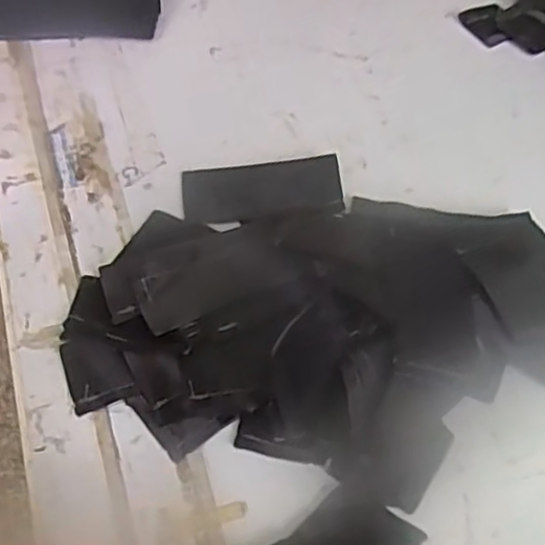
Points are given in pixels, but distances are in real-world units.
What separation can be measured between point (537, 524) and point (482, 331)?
11.3cm

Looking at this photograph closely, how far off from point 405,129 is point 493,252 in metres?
0.170

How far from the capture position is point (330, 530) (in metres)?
0.366

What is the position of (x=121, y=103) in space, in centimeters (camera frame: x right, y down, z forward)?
(-12.5, -13.9, 60.2)

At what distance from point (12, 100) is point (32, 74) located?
0.043 m

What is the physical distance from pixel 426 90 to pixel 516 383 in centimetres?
29.0

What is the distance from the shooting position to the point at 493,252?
0.450m

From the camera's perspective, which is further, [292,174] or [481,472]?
[292,174]

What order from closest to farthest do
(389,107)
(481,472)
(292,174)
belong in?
(481,472)
(292,174)
(389,107)

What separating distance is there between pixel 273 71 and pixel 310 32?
0.064 meters

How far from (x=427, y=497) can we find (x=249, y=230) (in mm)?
209

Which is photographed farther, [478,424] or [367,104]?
[367,104]

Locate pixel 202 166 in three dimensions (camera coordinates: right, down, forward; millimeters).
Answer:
(-53, -79, 547)

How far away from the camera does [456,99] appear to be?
1.994ft

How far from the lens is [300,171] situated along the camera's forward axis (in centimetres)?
53.4

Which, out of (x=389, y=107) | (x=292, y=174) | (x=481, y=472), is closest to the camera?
(x=481, y=472)

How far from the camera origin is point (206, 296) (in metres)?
0.426

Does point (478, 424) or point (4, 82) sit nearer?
point (478, 424)

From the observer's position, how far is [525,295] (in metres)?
0.440

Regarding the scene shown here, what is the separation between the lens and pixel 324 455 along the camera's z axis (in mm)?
392

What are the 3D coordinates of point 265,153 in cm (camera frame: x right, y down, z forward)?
(-0.6, -8.9, 55.0)

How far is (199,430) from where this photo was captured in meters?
0.404

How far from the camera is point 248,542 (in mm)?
364
